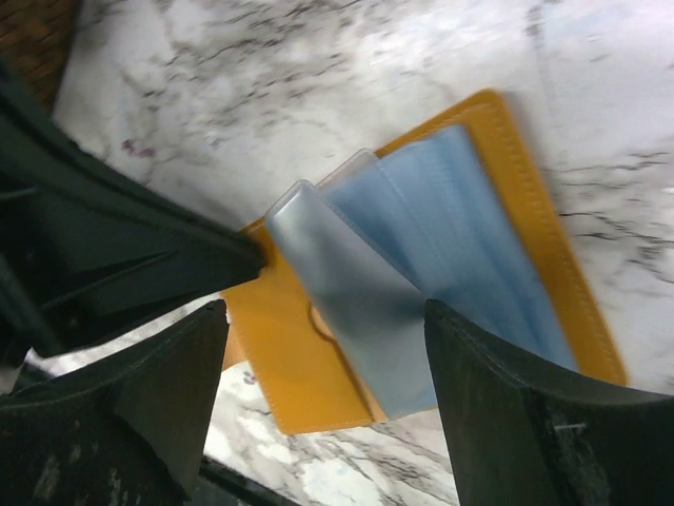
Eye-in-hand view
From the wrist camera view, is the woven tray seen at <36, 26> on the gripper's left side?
Yes

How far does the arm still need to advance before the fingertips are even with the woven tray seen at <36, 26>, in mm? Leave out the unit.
118

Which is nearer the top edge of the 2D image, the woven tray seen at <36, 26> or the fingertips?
The woven tray seen at <36, 26>

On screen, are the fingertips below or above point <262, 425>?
Above

